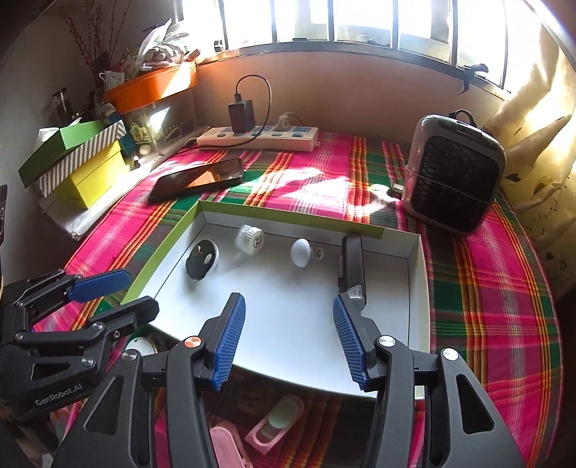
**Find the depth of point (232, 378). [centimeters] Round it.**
Seen from the camera, point (232, 378) lies at a depth of 14 centimeters.

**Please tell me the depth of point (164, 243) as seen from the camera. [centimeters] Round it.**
Seen from the camera, point (164, 243) lies at a depth of 20 centimeters.

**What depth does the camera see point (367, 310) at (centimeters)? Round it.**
Point (367, 310) sits 18 centimeters from the camera.

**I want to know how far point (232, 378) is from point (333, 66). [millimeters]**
Point (232, 378) and point (333, 66) sit about 567 millimeters from each other.

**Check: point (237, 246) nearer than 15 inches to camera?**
Yes

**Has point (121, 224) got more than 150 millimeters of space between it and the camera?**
Yes

